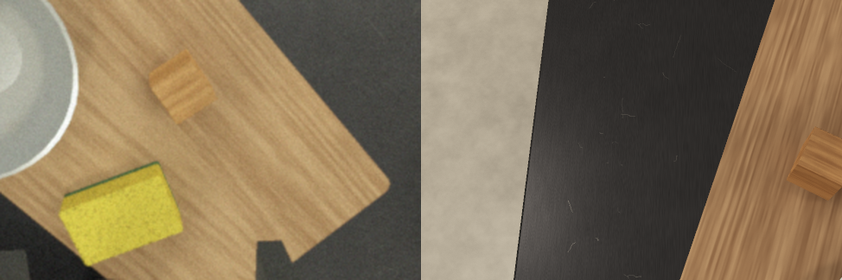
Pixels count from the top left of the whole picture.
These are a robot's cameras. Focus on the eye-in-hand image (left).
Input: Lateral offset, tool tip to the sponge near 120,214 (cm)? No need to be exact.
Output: left by 4
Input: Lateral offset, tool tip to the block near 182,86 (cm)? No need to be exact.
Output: right by 2
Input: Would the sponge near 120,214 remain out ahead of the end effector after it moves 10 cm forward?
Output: Yes
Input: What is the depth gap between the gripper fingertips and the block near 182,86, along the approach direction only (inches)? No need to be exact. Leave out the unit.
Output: 10
